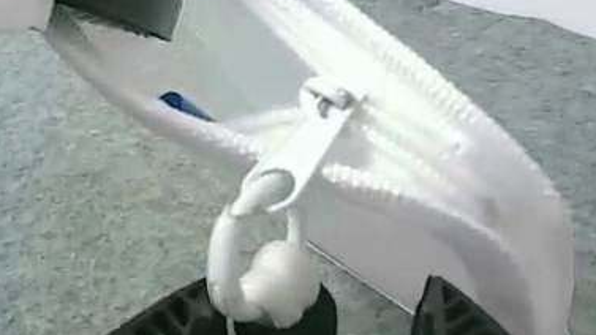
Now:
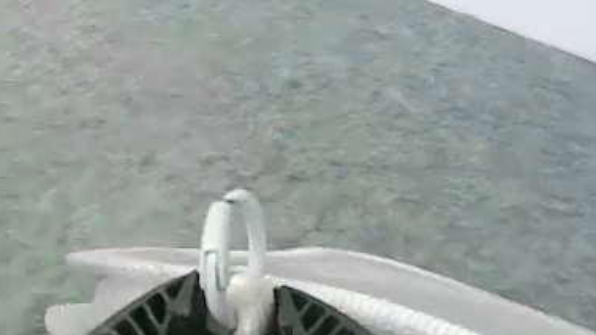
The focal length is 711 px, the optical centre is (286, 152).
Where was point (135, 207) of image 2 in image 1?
hidden
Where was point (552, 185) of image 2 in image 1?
out of view
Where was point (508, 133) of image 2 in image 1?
out of view
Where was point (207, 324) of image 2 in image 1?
moved
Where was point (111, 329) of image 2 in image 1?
on the gripper
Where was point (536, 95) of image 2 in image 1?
out of view
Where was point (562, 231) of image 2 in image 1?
out of view
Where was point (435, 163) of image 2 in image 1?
out of view
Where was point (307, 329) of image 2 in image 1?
on the gripper
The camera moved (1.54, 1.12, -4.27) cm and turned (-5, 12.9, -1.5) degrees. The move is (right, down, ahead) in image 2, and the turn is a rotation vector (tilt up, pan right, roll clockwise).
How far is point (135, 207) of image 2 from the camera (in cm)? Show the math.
Same point in image 1: hidden, so can't triangulate
Depth by eye ≈ 34.1 cm
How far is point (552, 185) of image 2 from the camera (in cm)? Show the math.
Same point in image 1: out of view, so can't triangulate
Depth by eye ≈ 36.4 cm
